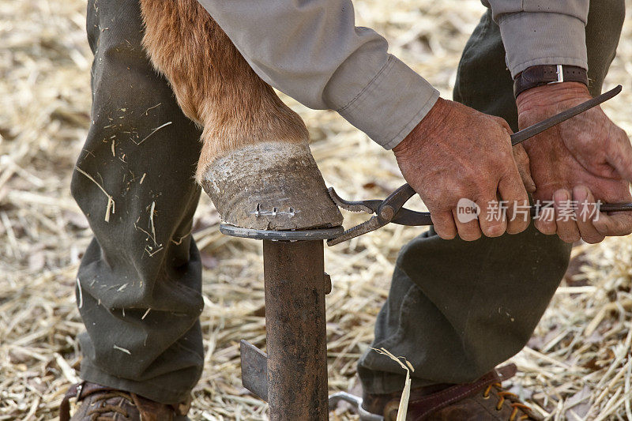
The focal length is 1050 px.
In terms of distance to the camera, which is greater: the metal rod at pixel column 296, row 330 or the work trouser cuff at pixel column 135, row 386?
Answer: The work trouser cuff.
What's the overall length of the farrier's pincers at pixel column 408, row 192 in cm?
Answer: Approx. 31.4 cm.
Which of the farrier's pincers at pixel column 408, row 192 and the brown leather boot at pixel column 457, row 402 is at the greater distance from the camera?
Answer: The brown leather boot.
I need the width of the shirt cuff at pixel column 385, row 101. (in cm)
Answer: Approx. 9.9 cm.
Estimate the distance between the camera and the shirt cuff at pixel column 385, row 101. (in cm)
Answer: Approx. 97.2 cm.
